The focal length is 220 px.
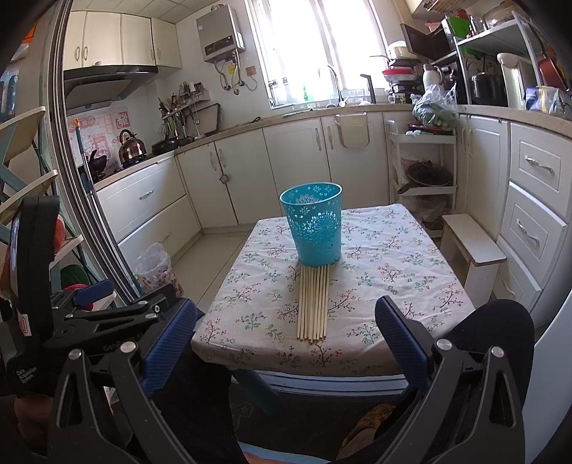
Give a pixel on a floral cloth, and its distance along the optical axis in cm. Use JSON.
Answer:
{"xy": [393, 257], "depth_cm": 44.5}

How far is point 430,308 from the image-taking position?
0.964ft

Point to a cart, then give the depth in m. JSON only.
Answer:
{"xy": [423, 167], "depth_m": 1.021}

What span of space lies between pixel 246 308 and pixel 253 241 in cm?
26.3

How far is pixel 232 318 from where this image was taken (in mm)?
385

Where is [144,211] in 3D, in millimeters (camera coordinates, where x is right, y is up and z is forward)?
(-920, 178, 1201)

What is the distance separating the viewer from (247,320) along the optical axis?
0.375 m

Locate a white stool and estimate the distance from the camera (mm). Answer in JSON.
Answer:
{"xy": [471, 250], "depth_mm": 597}

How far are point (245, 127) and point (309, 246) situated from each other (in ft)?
3.708

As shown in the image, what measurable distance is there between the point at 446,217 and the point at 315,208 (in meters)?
0.814

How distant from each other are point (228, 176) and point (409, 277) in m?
1.367

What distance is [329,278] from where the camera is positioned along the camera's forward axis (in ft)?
1.434

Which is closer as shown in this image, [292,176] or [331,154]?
[331,154]

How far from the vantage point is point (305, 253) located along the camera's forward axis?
47.3 centimetres

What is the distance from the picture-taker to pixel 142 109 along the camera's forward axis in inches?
60.36

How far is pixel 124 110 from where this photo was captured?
1338mm

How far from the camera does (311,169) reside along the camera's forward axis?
131.1cm

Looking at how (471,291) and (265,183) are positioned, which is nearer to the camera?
(471,291)

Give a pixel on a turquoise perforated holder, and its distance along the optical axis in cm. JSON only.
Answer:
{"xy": [315, 224], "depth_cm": 41.7}

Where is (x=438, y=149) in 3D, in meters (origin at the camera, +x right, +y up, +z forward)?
(0.897, 0.531, 0.994)

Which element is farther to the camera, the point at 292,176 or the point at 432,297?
the point at 292,176
